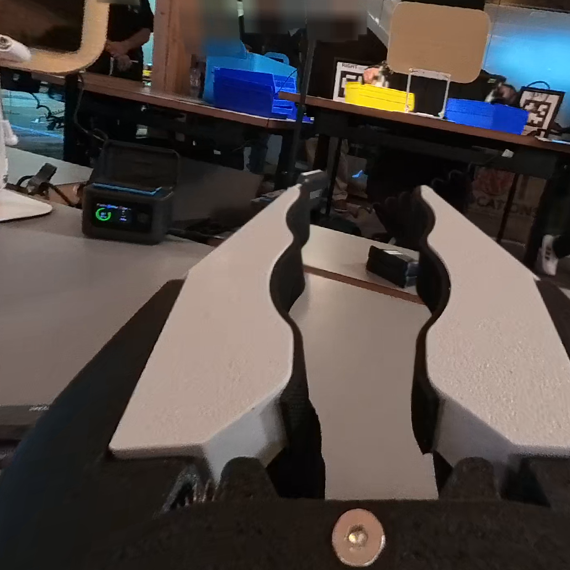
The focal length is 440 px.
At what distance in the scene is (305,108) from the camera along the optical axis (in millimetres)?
1596

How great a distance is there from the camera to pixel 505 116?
1559 millimetres

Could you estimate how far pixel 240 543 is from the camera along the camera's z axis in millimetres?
55

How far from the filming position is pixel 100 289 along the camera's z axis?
1.244 ft

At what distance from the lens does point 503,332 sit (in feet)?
0.253

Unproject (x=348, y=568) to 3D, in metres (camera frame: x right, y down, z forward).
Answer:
(0.008, 0.030, 0.052)

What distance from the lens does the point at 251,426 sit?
0.238 feet

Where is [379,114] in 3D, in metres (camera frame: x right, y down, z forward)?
(0.353, -0.627, 1.519)

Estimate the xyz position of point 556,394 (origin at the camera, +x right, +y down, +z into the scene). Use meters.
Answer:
(0.043, 0.017, 0.066)

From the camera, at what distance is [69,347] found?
304 millimetres

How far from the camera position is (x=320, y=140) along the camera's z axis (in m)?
1.992

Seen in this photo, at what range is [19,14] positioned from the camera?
1.468 feet
